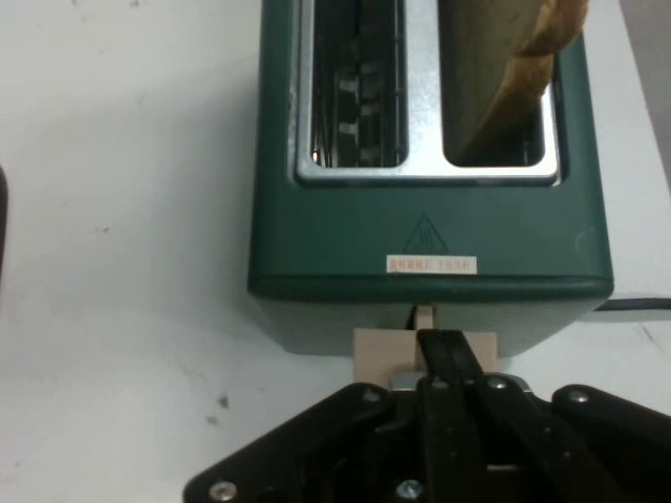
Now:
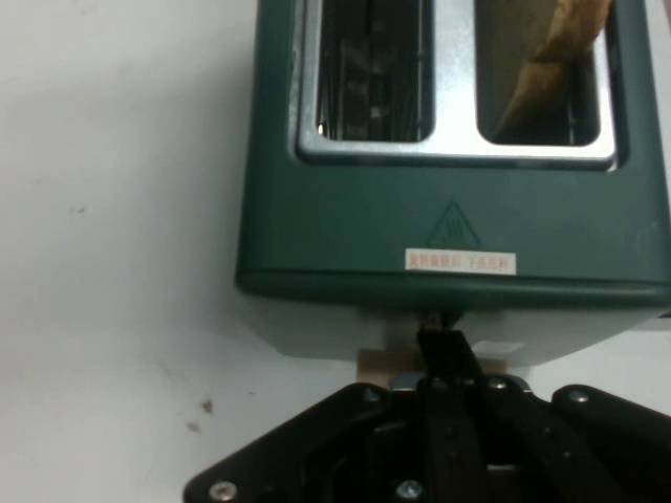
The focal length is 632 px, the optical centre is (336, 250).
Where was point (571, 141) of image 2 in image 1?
[525, 161]
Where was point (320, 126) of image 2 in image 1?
[314, 153]
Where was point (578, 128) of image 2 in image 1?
[530, 150]
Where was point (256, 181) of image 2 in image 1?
[262, 203]
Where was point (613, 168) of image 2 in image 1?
[557, 183]
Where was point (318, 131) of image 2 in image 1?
[312, 159]
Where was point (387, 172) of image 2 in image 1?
[370, 192]
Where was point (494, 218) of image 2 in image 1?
[459, 228]
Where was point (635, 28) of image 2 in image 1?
[575, 65]
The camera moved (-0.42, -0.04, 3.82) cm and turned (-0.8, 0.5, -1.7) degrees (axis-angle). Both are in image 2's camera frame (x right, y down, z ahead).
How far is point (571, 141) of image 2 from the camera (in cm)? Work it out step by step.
Same point in image 1: (525, 161)
Lens distortion: small
Corrected for the turn = (525, 161) rotated by (0.8, -0.5, 1.7) degrees = (522, 158)
Shift in x = 522 - 571 = -49 px
Pixels from centre = 522 - 336 = 186 px
Depth = (focal length * move right - pixels from centre * move ahead) / shift = (632 * (-0.42) - 186 * 3.82) / (-49) = (-265.44 - 710.52) / (-49) = -975.96 / (-49) = 19.9 cm
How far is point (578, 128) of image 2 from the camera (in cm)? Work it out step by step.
Same point in image 1: (530, 150)
Lens distortion: small
Corrected for the turn = (530, 150) rotated by (0.8, -0.5, 1.7) degrees = (527, 147)
Shift in x = 527 - 578 = -51 px
Pixels from centre = 527 - 336 = 191 px
Depth = (focal length * move right - pixels from centre * move ahead) / shift = (632 * (-0.42) - 191 * 3.82) / (-51) = (-265.44 - 729.62) / (-51) = -995.06 / (-51) = 19.5 cm
